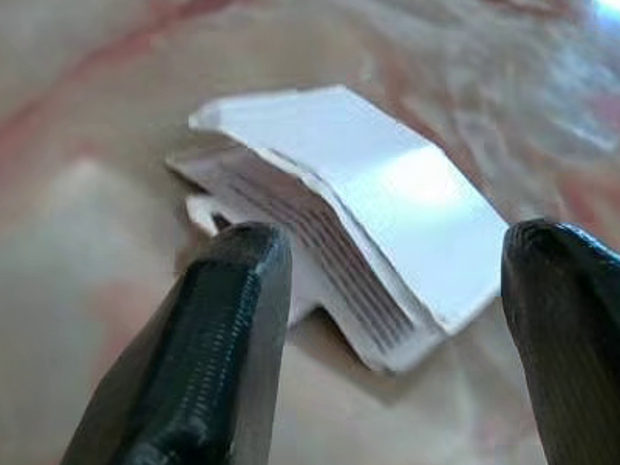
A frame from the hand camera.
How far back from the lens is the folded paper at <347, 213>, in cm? 18.7cm
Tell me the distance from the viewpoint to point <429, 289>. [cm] 17.5cm
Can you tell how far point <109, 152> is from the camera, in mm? 210mm
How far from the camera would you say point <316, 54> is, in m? 0.293m
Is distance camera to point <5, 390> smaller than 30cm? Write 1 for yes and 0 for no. 1
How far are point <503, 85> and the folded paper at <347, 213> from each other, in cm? 18.0cm
